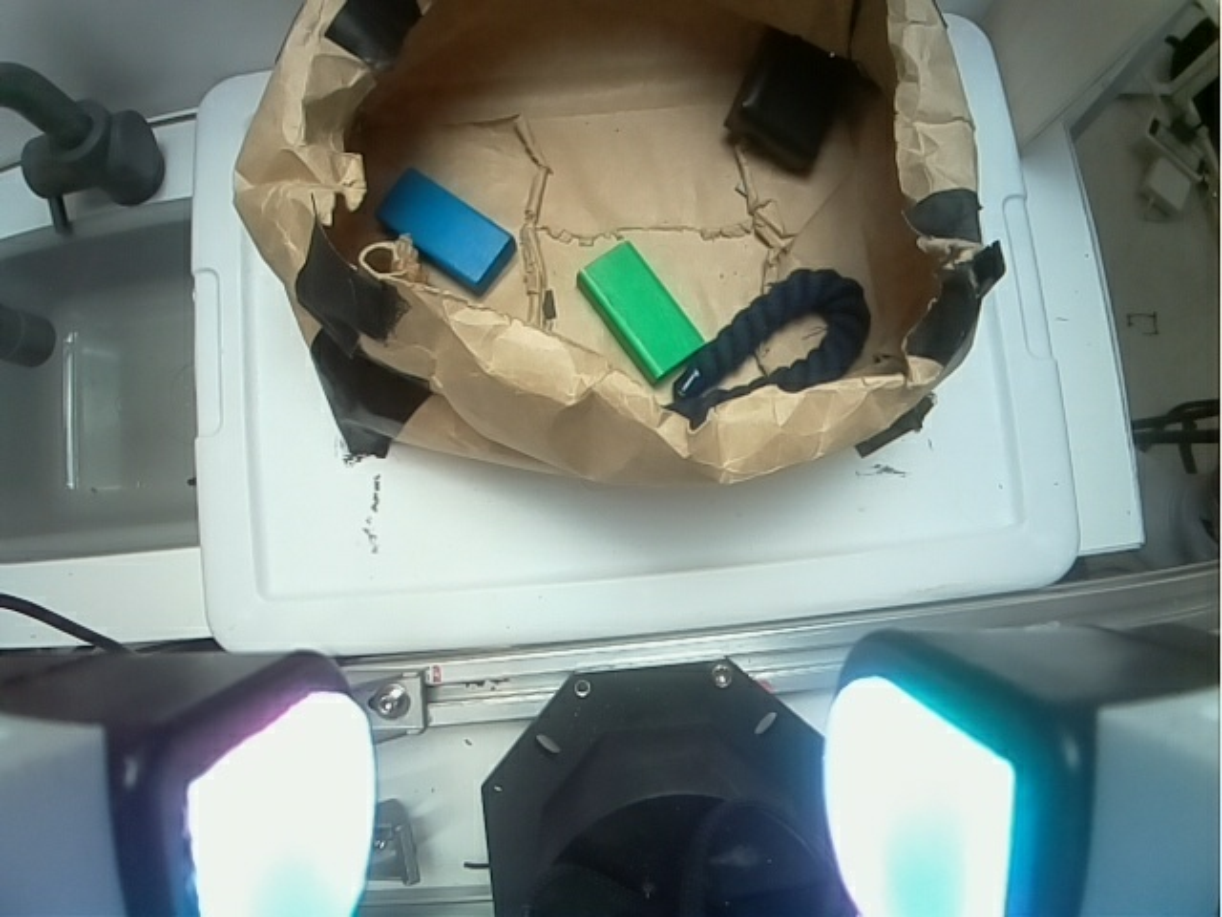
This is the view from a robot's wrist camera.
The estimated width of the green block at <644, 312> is 34 millimetres.
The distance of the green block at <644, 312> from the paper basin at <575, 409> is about 111 millimetres.
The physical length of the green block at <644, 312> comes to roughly 65 millimetres.
